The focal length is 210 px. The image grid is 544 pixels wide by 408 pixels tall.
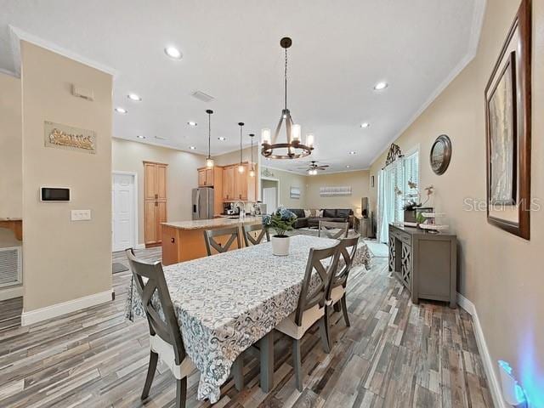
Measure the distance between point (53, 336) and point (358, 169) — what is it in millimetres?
10455

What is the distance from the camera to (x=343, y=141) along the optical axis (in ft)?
18.3

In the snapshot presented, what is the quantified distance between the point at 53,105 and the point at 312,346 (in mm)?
3775

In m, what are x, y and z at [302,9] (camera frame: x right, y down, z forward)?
(0.26, -1.65, 1.78)

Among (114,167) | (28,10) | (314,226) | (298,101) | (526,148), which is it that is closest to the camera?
(526,148)

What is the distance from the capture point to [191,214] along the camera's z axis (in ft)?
22.1

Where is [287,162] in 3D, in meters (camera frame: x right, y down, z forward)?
(0.62, -1.62, 8.29)

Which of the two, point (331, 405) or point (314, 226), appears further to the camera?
point (314, 226)

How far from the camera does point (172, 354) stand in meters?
1.22

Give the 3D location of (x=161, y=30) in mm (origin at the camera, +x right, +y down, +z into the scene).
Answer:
(-1070, -1677, 2029)

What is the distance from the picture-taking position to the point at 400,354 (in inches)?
71.9

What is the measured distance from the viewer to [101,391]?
1.47 m

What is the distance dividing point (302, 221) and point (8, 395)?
8.78m

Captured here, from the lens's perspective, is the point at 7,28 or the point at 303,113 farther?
the point at 303,113

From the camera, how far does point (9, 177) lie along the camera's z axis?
9.24 ft

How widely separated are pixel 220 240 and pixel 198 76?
9.32 ft

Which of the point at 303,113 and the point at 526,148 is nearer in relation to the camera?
the point at 526,148

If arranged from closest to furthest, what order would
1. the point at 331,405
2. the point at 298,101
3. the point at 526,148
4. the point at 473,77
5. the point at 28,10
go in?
the point at 526,148
the point at 331,405
the point at 28,10
the point at 473,77
the point at 298,101

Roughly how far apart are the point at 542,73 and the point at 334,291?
190 cm

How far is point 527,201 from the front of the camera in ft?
3.17

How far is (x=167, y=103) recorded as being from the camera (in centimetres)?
351

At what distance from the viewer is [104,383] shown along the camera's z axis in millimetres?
1533

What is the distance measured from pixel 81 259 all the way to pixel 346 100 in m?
4.30
